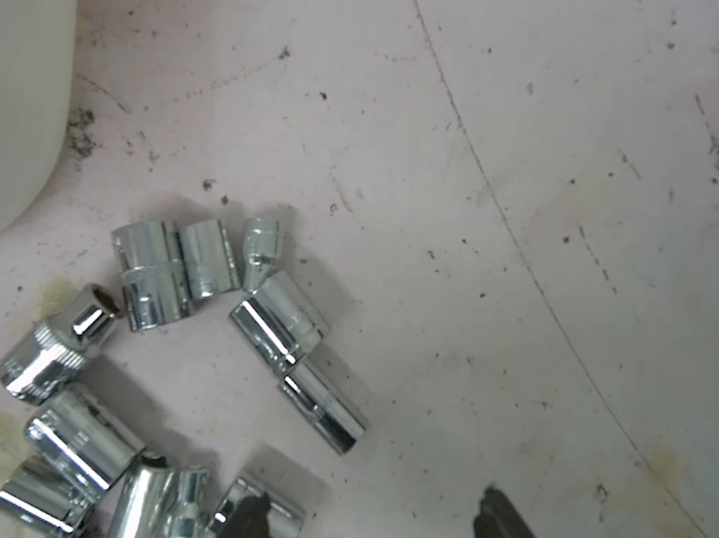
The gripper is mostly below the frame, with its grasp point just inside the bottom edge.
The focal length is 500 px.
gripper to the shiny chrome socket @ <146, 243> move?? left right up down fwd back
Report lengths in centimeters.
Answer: Left 5.8 centimetres, up 3.0 centimetres and forward 5.1 centimetres
